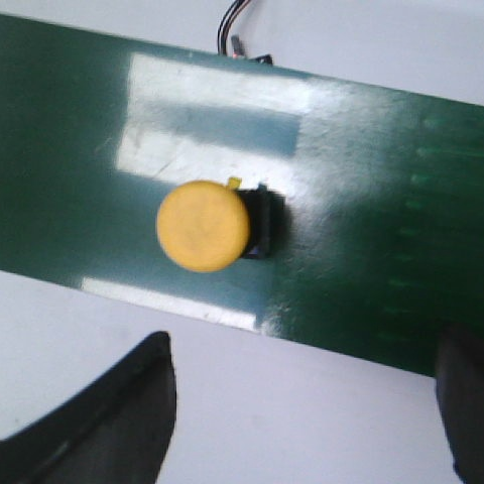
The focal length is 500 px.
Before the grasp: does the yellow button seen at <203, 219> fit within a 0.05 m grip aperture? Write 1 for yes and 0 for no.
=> 1
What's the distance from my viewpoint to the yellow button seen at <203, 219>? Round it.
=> 15 cm
